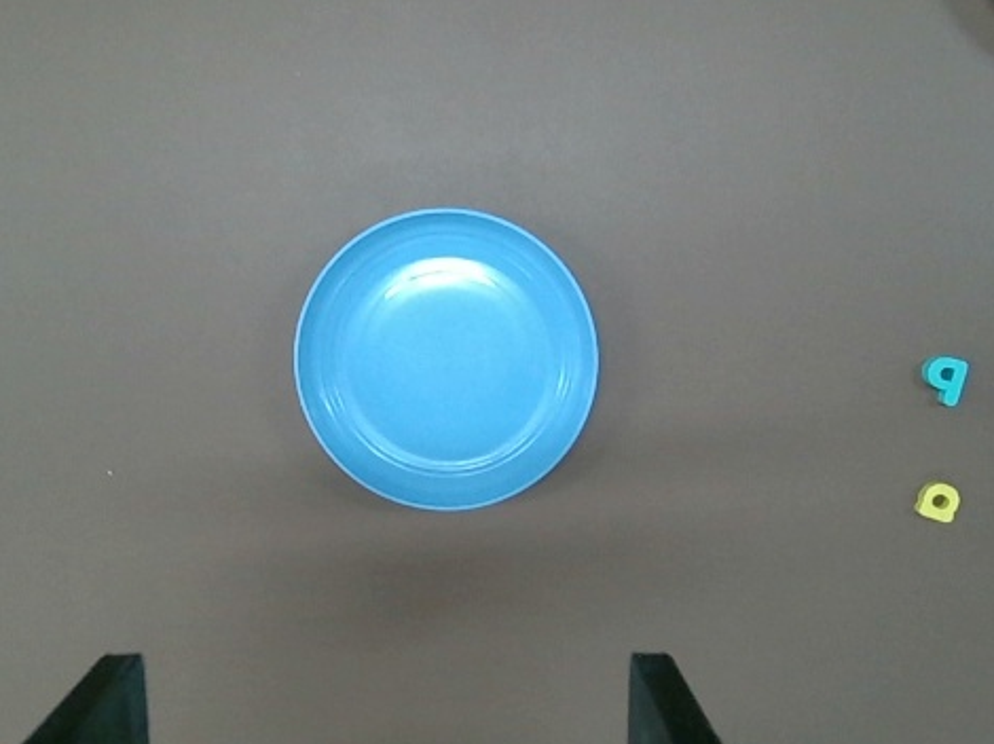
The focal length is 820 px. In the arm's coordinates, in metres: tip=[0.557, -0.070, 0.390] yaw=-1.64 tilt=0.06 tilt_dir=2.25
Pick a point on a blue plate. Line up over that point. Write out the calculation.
Blue plate: at (447, 362)
Spot straight below the gripper: (451, 380)
Error right in the image ≈ -0.003 m
Error up in the image ≈ 0.012 m
Image right, in the arm's axes = (cos(yaw), sin(yaw)) = (cos(-1.64), sin(-1.64)) = (-0.069, -0.998)
Image up, in the arm's axes = (-sin(yaw), cos(yaw)) = (0.998, -0.069)
Move = error right × image right + error up × image up = -0.003 × (-0.069, -0.998) + 0.012 × (0.998, -0.069) = (0.012, 0.002) m
Target = tip + move = (0.557, -0.070) + (0.012, 0.002) = (0.569, -0.068) m
Length of the move = √(0.012² + 0.002²) = 0.012 m
Lined up already (within 0.02 m)? 0.012 < 0.02, so yes
